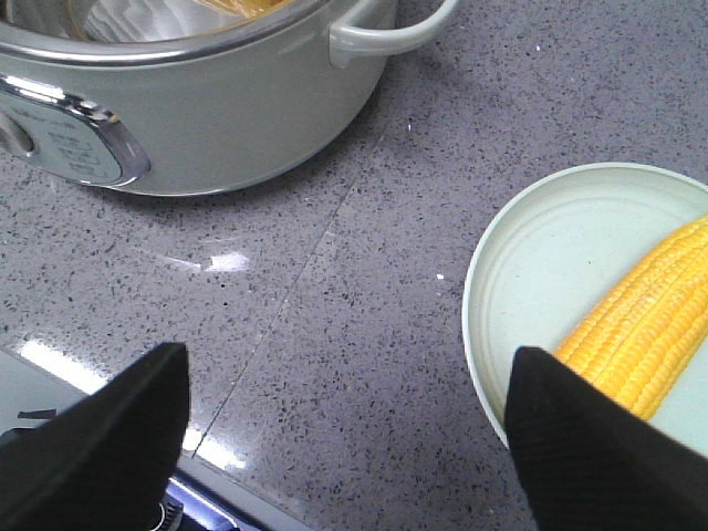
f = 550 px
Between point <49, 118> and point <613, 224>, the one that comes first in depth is point <49, 118>.
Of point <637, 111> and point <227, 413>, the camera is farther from point <637, 111>.
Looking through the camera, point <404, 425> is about 29.4 centimeters away.
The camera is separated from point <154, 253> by 31.3 centimeters.
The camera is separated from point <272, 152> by 27.3 centimeters.
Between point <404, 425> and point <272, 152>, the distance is 15.9 centimeters.
